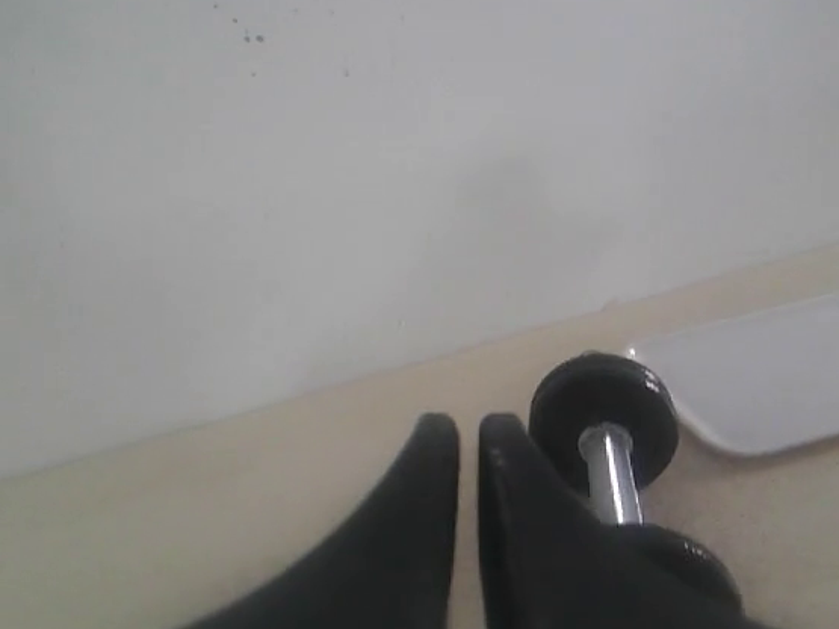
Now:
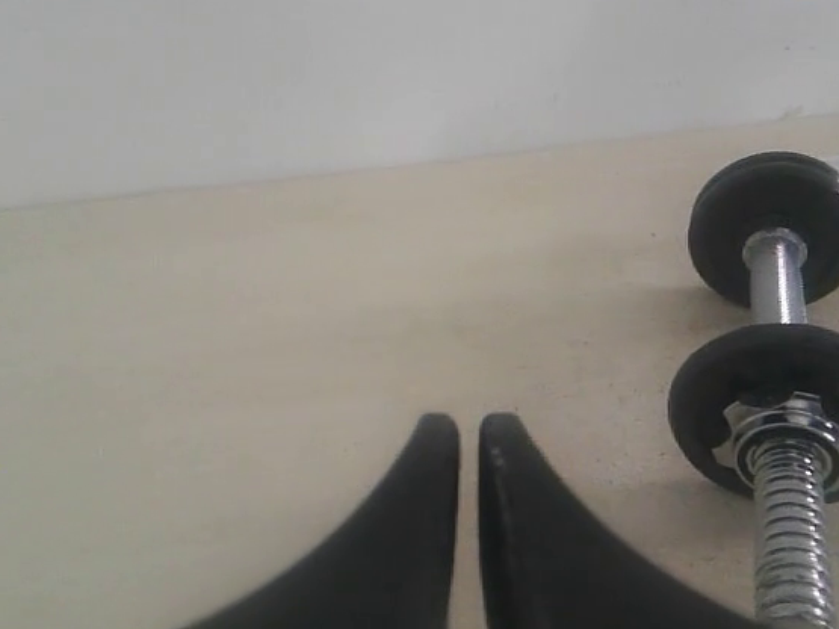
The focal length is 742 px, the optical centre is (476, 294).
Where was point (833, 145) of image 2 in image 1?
[649, 327]
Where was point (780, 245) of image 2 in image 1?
[608, 438]
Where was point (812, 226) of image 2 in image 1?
[633, 417]
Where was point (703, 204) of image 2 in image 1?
[538, 405]
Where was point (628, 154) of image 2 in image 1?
[475, 361]
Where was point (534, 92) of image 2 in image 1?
[380, 318]
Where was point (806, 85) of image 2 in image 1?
[617, 278]
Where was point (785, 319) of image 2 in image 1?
[620, 511]
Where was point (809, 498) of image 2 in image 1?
out of view
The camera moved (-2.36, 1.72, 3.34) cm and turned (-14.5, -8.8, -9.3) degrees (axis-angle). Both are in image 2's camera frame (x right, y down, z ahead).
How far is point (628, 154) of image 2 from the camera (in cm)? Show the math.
In image 1: (475, 361)
Lens distortion: small
With the camera's turn undone = (475, 361) rotated by (14.5, 8.8, 9.3) degrees = (595, 181)
Disparity in x = 595 - 628 = -33 px
Pixels from centre = 595 - 476 = 119 px
Depth = (focal length · move right - pixels from centre · move ahead) / disparity = (742 · (-2.36) - 119 · 3.34) / (-33) = (-1751.12 - 397.46) / (-33) = -2148.58 / (-33) = 65.1 cm
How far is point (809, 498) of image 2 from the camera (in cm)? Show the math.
In image 1: out of view, so can't triangulate
Depth ≈ 26.6 cm
